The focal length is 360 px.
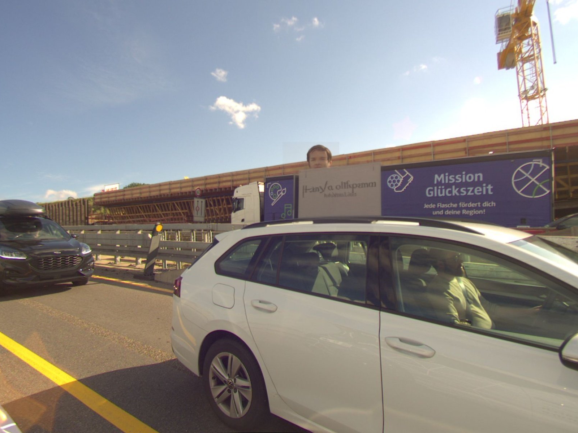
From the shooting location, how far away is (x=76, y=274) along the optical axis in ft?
24.8

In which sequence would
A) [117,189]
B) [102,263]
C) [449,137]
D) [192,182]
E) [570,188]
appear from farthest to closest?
[117,189] → [192,182] → [449,137] → [570,188] → [102,263]

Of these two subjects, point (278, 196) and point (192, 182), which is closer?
point (278, 196)

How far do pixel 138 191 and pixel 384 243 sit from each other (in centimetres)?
4116

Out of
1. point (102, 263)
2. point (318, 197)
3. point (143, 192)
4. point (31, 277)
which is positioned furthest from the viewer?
point (143, 192)

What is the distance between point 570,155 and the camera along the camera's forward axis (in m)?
13.5

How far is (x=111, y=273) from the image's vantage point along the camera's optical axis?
10.2 meters

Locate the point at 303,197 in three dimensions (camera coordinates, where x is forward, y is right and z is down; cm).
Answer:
(1988, 76, -100)

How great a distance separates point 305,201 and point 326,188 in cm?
143

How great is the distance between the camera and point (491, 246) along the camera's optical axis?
1.75 metres

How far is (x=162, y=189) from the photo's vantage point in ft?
121

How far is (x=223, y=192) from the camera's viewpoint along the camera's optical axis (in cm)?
3228

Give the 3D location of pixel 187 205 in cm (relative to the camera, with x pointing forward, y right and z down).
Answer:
(4074, -1163, -128)

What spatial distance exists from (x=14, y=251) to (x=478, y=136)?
21.2 metres

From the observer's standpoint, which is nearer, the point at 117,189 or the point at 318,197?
the point at 318,197

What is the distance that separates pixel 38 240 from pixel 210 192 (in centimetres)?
2486

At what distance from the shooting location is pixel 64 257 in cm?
753

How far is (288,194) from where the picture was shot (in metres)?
20.5

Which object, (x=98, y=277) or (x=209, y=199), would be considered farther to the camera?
(x=209, y=199)

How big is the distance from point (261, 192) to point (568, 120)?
51.3ft

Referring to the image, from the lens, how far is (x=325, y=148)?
2567 cm

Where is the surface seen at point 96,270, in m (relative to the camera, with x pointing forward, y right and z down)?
(10.82, -5.96, 1.63)

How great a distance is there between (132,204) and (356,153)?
28.7 m
